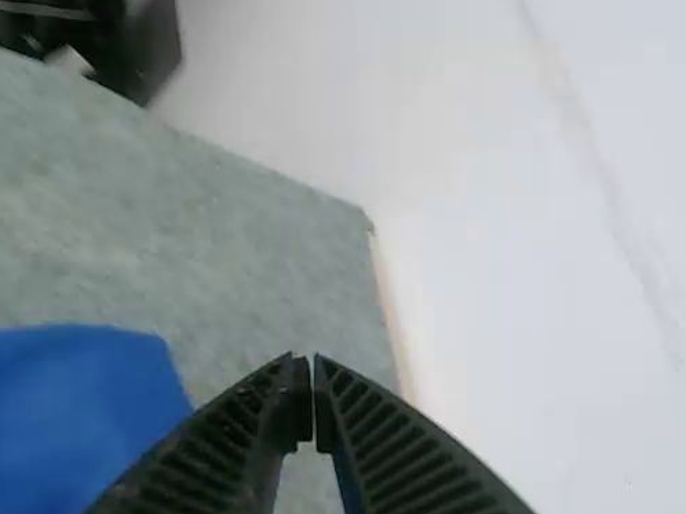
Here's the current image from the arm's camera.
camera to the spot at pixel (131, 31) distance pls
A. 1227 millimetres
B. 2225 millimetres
A.
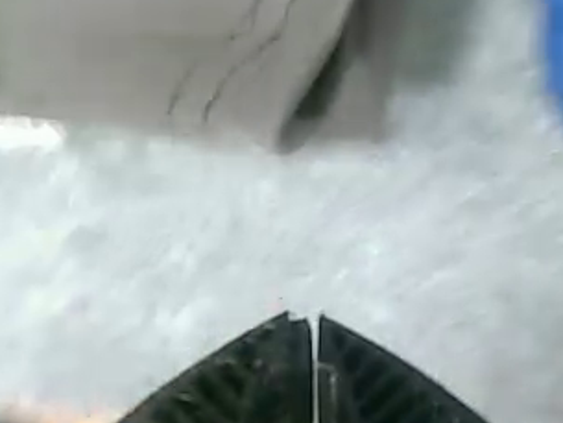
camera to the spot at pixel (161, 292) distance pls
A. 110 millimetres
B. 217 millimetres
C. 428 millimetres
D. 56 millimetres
B.
